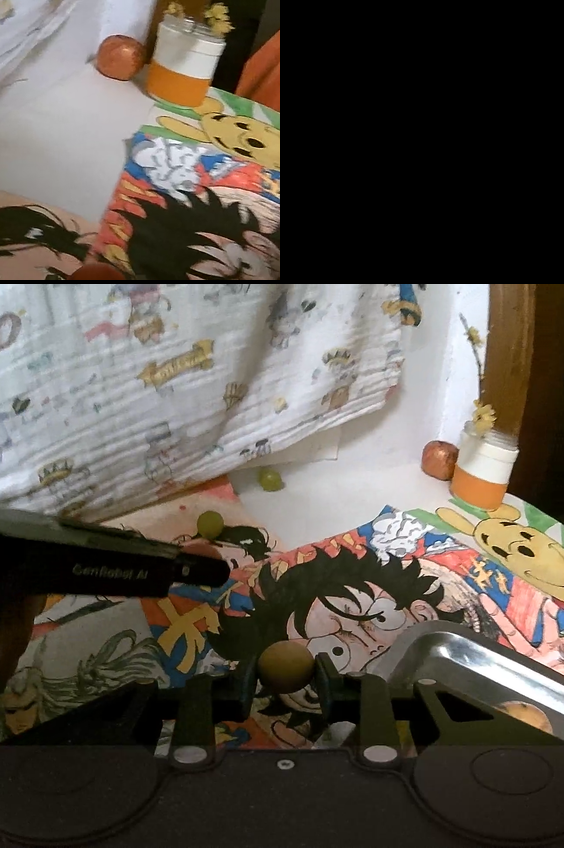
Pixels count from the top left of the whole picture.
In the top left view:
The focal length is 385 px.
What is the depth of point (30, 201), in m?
0.249
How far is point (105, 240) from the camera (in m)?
0.233
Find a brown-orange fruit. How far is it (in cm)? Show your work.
Pixel: (118, 57)
Edges: (97, 50), (143, 64)
Size in the image = sqrt((143 - 97)^2 + (64 - 50)^2) = 48 px
Physical size: about 6.3 cm
Distance = focal length * physical size / size in the image = 385 * 6.3 / 48 = 50.5 cm
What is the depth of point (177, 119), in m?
0.429
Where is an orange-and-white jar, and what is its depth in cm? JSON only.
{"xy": [183, 66], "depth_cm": 42.6}
